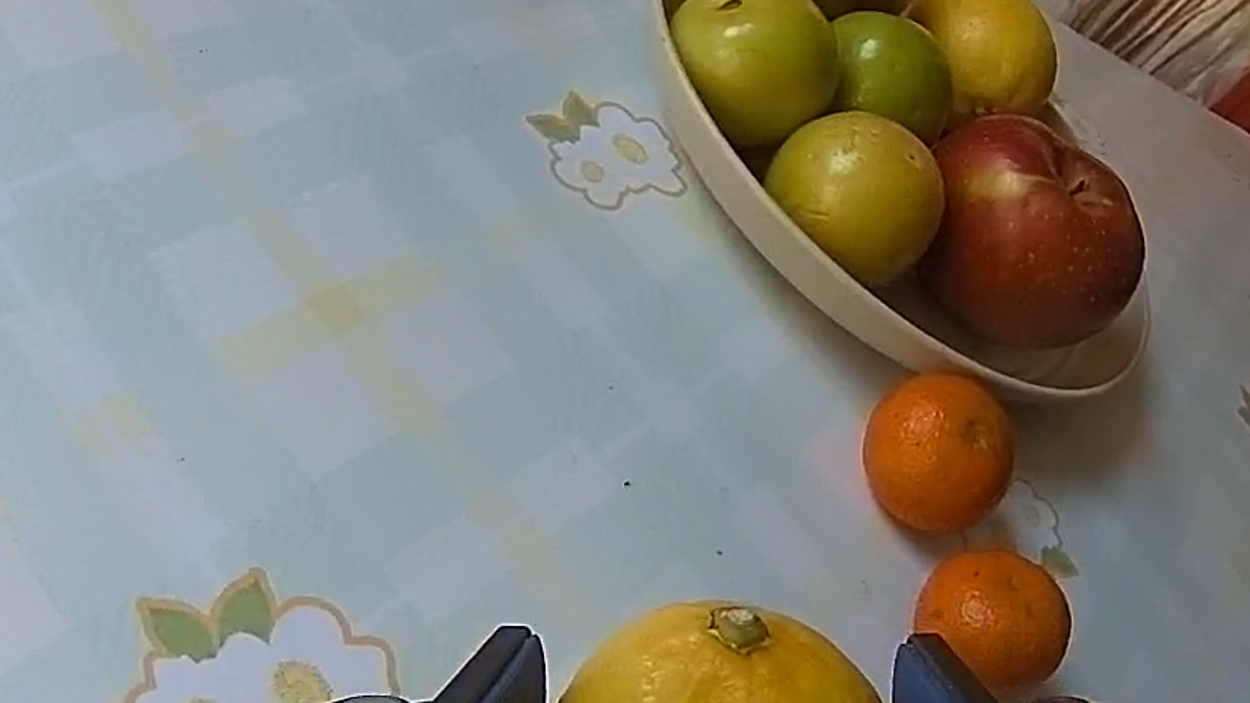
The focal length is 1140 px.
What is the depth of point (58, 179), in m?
0.190
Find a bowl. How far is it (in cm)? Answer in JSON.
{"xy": [892, 324], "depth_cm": 27.0}
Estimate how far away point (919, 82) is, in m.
0.307
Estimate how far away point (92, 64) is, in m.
0.207
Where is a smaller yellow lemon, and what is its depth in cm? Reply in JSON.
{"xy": [993, 37], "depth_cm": 35.5}
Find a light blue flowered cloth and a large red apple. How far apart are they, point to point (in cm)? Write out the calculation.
Light blue flowered cloth: pixel (120, 213), depth: about 19.5 cm
Large red apple: pixel (1036, 256), depth: about 28.6 cm
Offset across the image: about 19.7 cm
Depth offset = 28.6 - 19.5 = 9.1 cm
Straight-line distance = sqrt(offset across the image^2 + depth offset^2) = sqrt(19.7^2 + 9.1^2) = 21.7 cm
